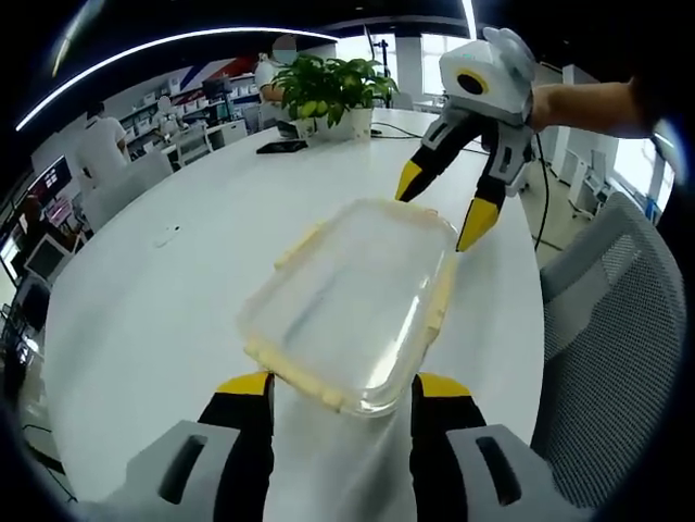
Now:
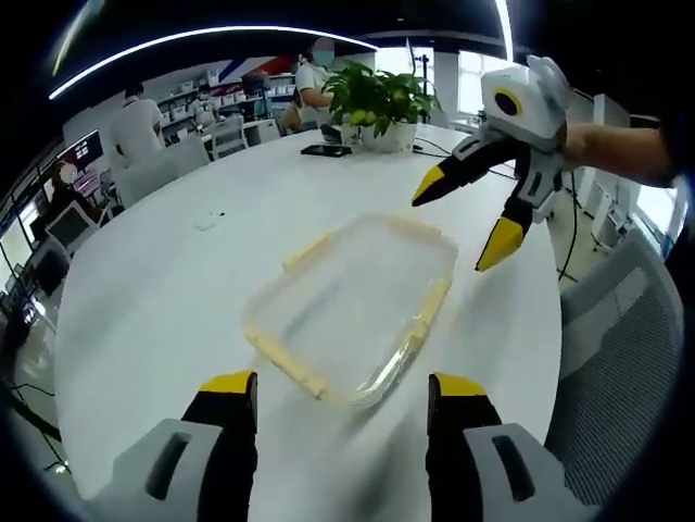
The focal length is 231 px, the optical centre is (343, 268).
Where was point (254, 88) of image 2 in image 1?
[216, 92]
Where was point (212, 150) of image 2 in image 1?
[177, 160]
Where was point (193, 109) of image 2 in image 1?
[157, 120]
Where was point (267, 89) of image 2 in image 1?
[229, 92]
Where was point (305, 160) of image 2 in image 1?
[262, 159]
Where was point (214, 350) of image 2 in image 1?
[173, 367]
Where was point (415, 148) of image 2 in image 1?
[373, 133]
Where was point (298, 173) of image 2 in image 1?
[257, 173]
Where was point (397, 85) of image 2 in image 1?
[348, 71]
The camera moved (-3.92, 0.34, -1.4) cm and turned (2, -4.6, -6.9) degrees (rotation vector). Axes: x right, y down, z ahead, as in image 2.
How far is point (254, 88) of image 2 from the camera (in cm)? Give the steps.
Same point in image 1: (216, 92)
Lens distortion: too large to triangulate
Depth: about 314.8 cm
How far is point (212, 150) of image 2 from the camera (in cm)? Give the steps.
Same point in image 1: (177, 160)
Lens distortion: too large to triangulate
Depth: about 236.8 cm
